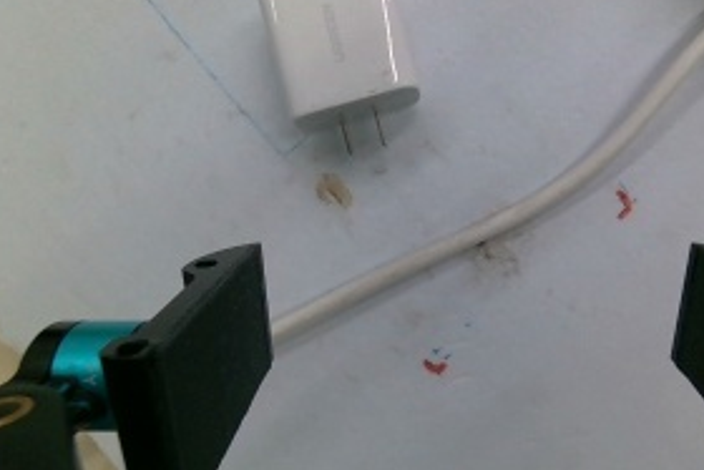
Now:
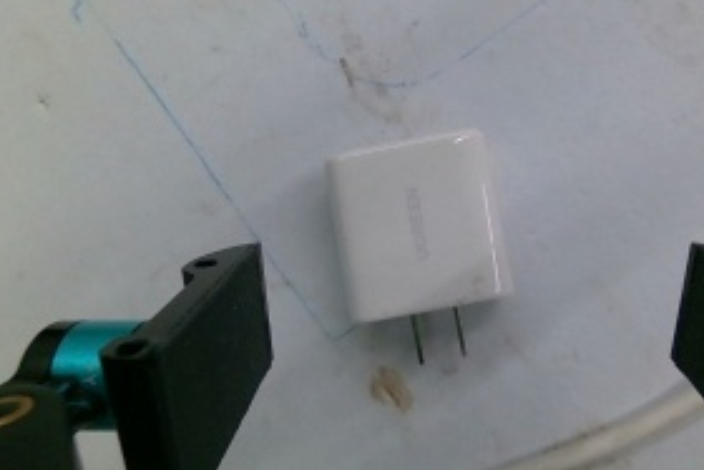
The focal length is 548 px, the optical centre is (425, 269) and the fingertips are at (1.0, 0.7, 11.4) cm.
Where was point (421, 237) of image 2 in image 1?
[337, 43]
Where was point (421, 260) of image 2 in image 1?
[339, 62]
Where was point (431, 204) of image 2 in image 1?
[343, 15]
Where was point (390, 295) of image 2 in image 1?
[317, 92]
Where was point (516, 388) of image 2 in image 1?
[437, 181]
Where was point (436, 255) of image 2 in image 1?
[350, 56]
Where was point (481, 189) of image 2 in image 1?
out of view
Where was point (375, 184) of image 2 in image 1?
[298, 4]
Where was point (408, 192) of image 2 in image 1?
[324, 7]
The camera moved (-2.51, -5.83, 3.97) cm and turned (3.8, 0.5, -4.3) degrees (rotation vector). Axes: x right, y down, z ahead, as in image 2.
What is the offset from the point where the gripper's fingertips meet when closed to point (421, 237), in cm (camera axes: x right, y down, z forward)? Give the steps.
Match in image 1: (337, 43)
Lens distortion: small
Without the rotation = (337, 43) rotated by (-3.8, -0.5, 4.3) degrees = (350, 78)
Disparity in y = 78 - 237 = -159 px
Pixels from centre = 78 - 269 = -191 px
Depth = (focal length * move down - pixels from centre * move ahead) / disparity = (548 * (-5.83) - (-191) * 3.97) / (-159) = (-3194.84 - (-758.27)) / (-159) = -2436.57 / (-159) = 15.3 cm
Right of the camera = (x - centre x) * depth / focal length = (421 - 425) * 15.3 / 548 = -0.1 cm
Down from the camera = (y - centre y) * depth / focal length = (237 - 269) * 15.3 / 548 = -0.9 cm
Offset = (right, down, depth) - fingertips = (-0.1, -0.9, 15.3) - (1.0, 0.7, 11.4) = (-1.1, -1.6, 3.9) cm
Is that point where the fingertips would close? no
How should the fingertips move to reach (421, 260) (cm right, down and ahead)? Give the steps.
Match in image 1: (339, 62)
Lens distortion: small
Without the rotation = (339, 62) rotated by (-3.8, -0.5, 4.3) degrees = (350, 96)
Disparity in y = 96 - 260 = -164 px
Pixels from centre = 96 - 269 = -173 px
Depth = (focal length * move down - pixels from centre * move ahead) / disparity = (548 * (-5.83) - (-173) * 3.97) / (-164) = (-3194.84 - (-686.81)) / (-164) = -2508.03 / (-164) = 15.3 cm
Right of the camera = (x - centre x) * depth / focal length = (421 - 425) * 15.3 / 548 = -0.1 cm
Down from the camera = (y - centre y) * depth / focal length = (260 - 269) * 15.3 / 548 = -0.3 cm
Offset = (right, down, depth) - fingertips = (-0.1, -0.3, 15.3) - (1.0, 0.7, 11.4) = (-1.1, -1.0, 3.9) cm
Is that point where the fingertips would close? no
